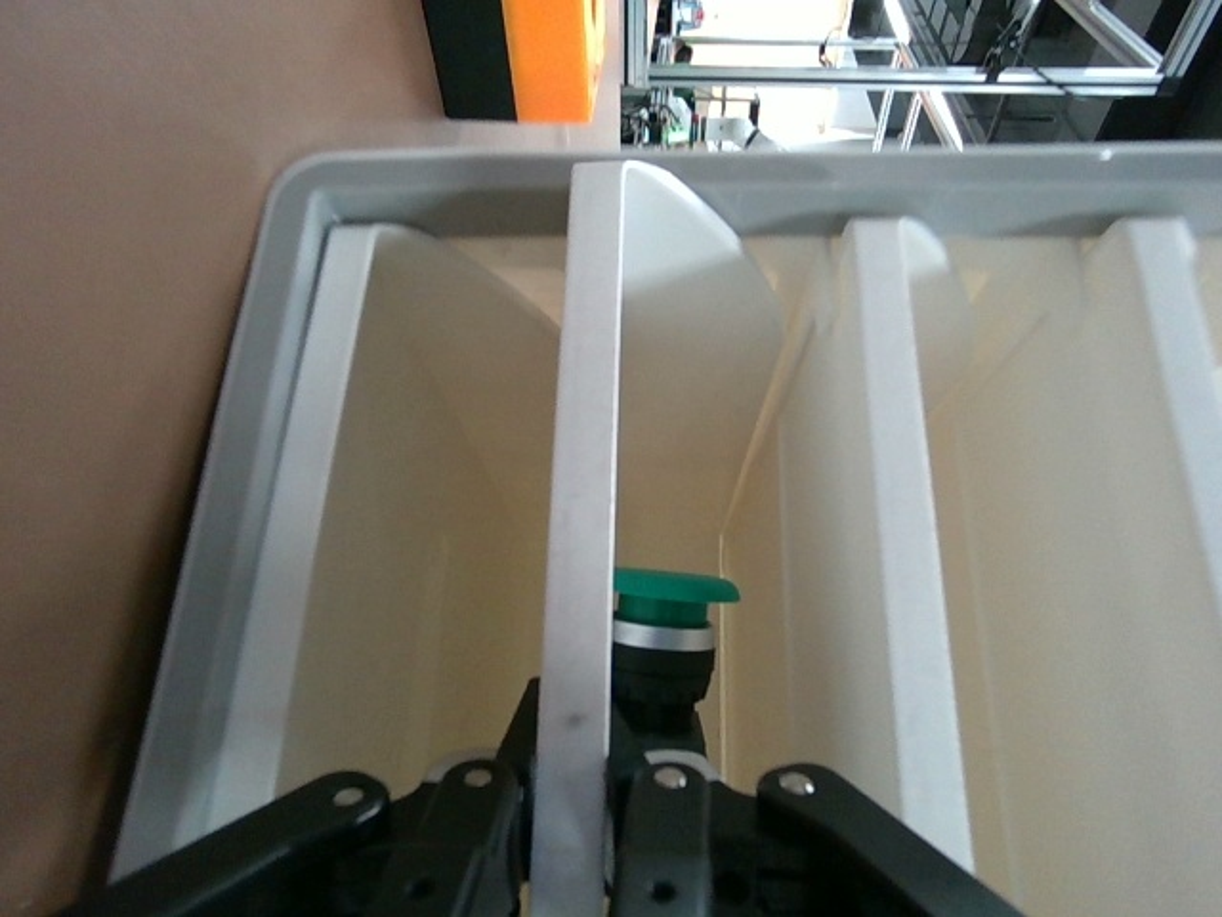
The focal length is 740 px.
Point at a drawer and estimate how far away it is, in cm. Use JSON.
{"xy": [583, 478], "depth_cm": 14.4}
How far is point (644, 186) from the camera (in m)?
0.174
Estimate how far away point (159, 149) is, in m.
0.147
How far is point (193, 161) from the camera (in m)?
0.158
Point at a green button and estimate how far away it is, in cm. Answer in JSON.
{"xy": [667, 619], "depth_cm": 19.8}
